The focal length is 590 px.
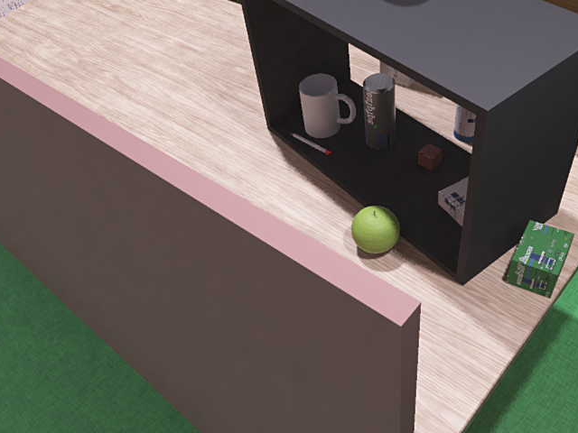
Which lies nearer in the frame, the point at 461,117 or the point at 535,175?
the point at 535,175

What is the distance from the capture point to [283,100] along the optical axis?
45.08 inches

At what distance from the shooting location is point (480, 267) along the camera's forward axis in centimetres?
88.5

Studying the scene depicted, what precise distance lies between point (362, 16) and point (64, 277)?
0.869 meters

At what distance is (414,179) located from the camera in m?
1.021

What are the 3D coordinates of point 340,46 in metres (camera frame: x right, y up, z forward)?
(0.100, 0.331, 1.158)

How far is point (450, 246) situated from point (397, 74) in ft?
1.430

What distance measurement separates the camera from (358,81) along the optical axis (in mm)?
1243

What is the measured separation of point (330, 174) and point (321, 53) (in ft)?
0.824

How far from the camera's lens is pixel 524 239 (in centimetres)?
85.6

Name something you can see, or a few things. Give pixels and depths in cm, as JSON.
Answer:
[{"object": "box", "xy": [539, 258], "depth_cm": 83.2}, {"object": "can", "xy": [379, 110], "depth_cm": 100.8}, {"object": "mug", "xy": [322, 106], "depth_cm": 106.7}]

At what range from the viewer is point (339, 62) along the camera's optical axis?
1.180 m

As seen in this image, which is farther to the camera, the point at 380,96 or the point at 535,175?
the point at 380,96

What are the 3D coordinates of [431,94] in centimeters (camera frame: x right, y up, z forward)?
(27.9, 24.1, 118.3)

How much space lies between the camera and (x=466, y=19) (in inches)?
29.89

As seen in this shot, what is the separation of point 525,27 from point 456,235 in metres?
0.328

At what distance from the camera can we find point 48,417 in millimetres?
1495
